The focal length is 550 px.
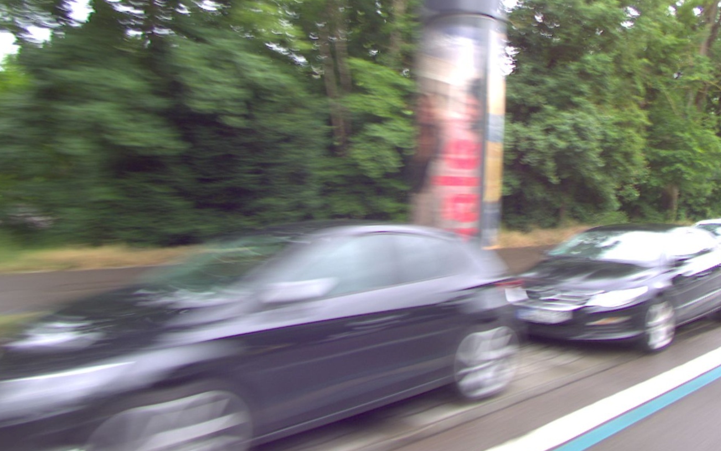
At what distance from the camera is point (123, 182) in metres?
10.4

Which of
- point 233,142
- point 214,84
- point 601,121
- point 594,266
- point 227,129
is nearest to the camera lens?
point 594,266

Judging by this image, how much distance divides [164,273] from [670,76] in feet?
95.2

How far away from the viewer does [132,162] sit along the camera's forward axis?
11.1 metres

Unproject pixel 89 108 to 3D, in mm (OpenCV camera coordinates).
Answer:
(-4449, -1852, 9158)

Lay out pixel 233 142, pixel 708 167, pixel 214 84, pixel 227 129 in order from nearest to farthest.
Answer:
1. pixel 214 84
2. pixel 227 129
3. pixel 233 142
4. pixel 708 167

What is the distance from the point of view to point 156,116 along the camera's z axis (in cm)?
1035

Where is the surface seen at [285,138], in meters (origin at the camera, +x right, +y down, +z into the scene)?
(-1.68, -1.89, 12.34)

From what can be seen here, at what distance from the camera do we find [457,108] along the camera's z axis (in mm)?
8589

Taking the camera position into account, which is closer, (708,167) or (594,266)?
(594,266)

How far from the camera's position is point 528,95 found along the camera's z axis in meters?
18.7

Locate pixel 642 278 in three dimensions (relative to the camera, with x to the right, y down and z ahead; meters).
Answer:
(3.10, 0.56, 5.96)

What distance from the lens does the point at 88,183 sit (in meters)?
10.5

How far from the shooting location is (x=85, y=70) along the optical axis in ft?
32.0

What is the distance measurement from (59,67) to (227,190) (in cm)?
410

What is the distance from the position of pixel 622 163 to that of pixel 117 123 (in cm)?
1549

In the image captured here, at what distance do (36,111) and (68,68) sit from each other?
112 inches

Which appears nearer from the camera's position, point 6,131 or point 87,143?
point 87,143

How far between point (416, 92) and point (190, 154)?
490cm

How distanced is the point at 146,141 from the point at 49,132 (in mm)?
2252

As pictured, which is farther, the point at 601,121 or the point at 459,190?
the point at 601,121

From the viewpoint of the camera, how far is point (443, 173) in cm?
870

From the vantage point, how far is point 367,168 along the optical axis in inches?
517
